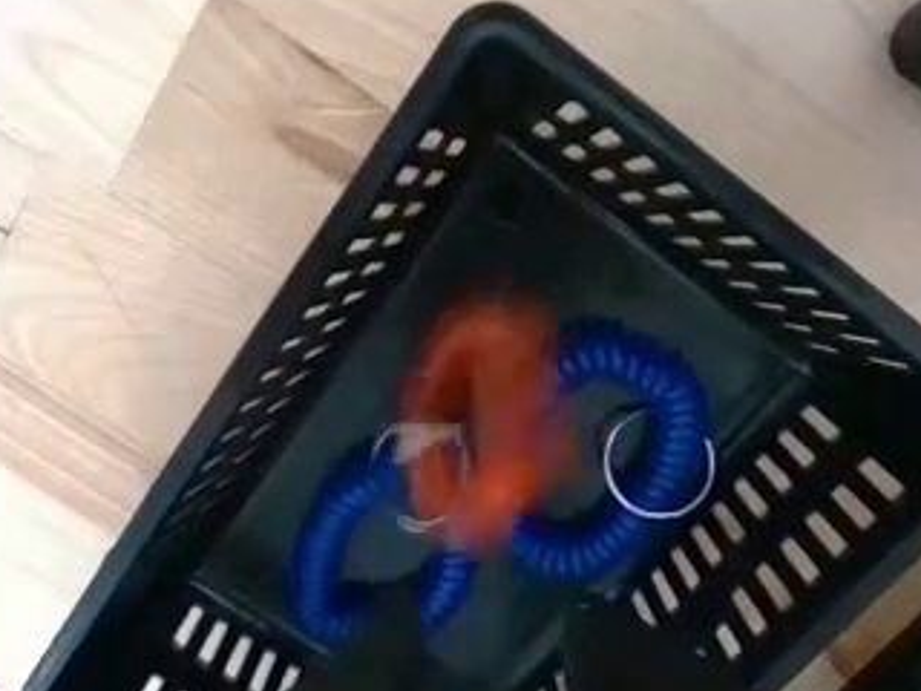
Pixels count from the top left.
Q: Assuming the fingertips can cover 5 cm in a straight line, is the blue coil @ (565, 551) close enough for them to reach? Answer yes or no.
A: No
Q: Tell me if the red coil @ (490, 395) is up or down from the black basket @ (191, 669) in this photo.
A: Up
Q: With the blue coil @ (565, 551) as reference, answer right or left: where is the black basket @ (191, 669) in the image?
A: Left
Q: To bring the black basket @ (191, 669) to the red coil @ (490, 395), is the motion to the right or to the left in the image?
A: Right
